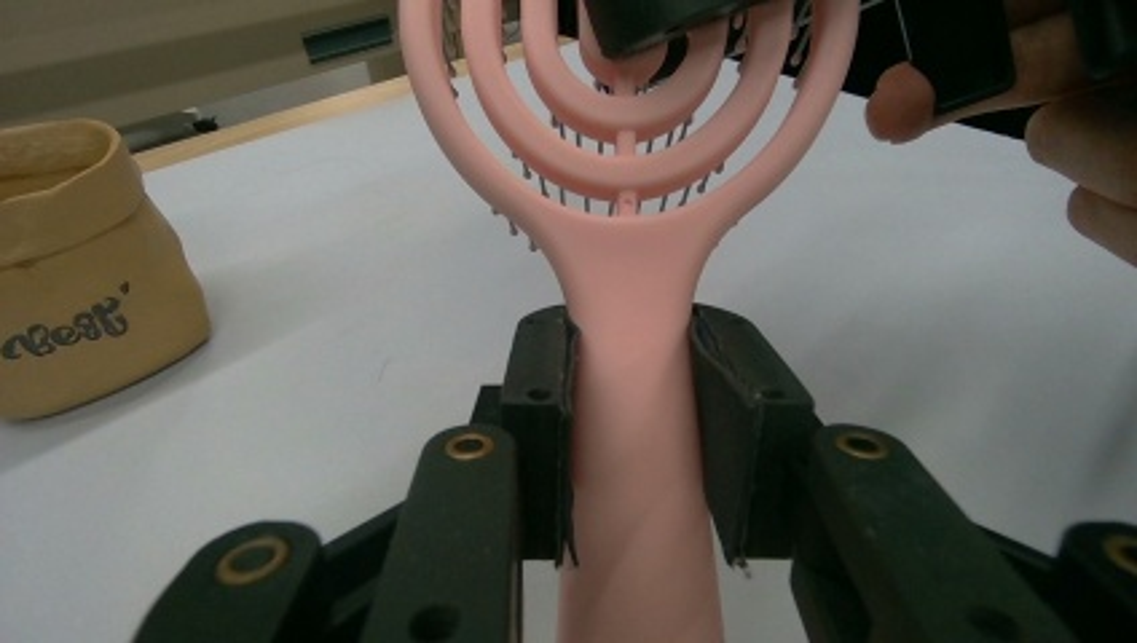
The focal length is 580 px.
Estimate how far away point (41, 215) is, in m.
0.172
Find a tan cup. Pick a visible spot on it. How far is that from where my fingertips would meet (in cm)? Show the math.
Where the fingertips would meet: pixel (618, 359), depth ≈ 11.4 cm
Tan cup: pixel (81, 269), depth ≈ 18.5 cm
Forward = object depth − fingertip depth = 18.5 − 11.4 = 7.1 cm
Right of the fingertips ≈ -16.5 cm
Down from the fingertips ≈ -2.4 cm
Distance = √(forward² + right² + down²) = √(7.1² + (-16.5)² + (-2.4)²) = 18.1 cm
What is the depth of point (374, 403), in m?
0.206
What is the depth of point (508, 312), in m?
0.240
